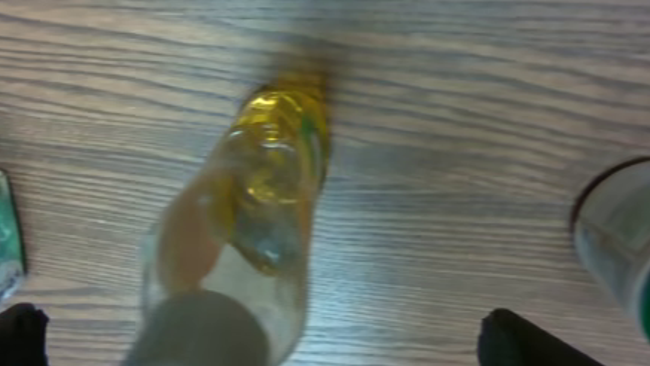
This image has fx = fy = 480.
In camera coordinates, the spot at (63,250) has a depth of 274 mm.
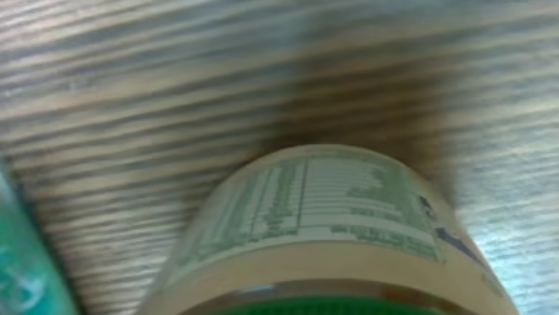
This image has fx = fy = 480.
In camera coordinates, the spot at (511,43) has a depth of 99 mm.
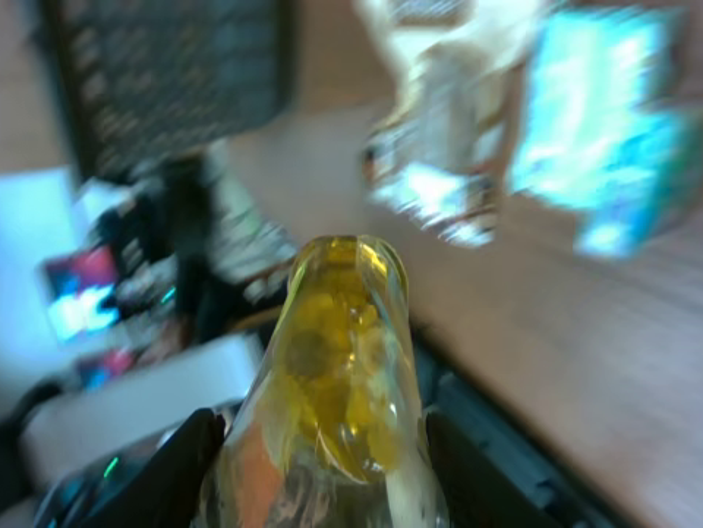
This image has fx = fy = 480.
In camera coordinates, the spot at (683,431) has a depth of 294 mm.
